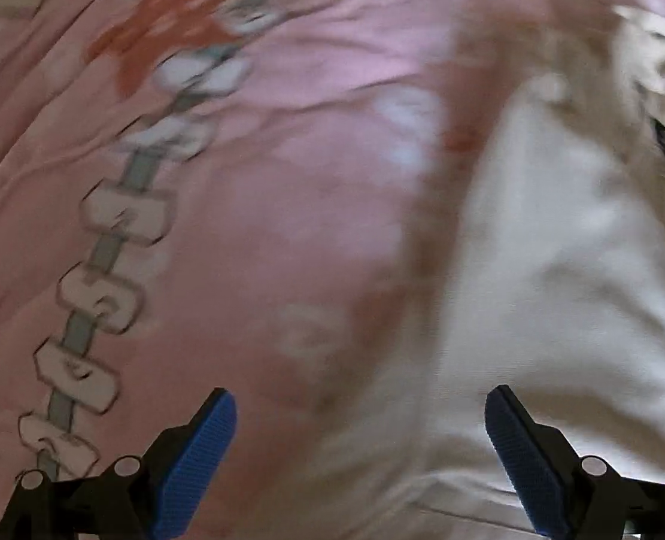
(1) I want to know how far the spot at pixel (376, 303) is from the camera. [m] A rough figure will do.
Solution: Approximately 0.23 m.
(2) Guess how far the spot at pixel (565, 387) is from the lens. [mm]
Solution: Approximately 204 mm.
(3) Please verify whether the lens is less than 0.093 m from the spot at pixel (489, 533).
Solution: No.
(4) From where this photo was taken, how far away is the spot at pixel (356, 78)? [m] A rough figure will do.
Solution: Approximately 0.26 m.
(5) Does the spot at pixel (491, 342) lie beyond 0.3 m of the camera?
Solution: No.
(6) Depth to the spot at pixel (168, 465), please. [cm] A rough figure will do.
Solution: Approximately 7 cm.
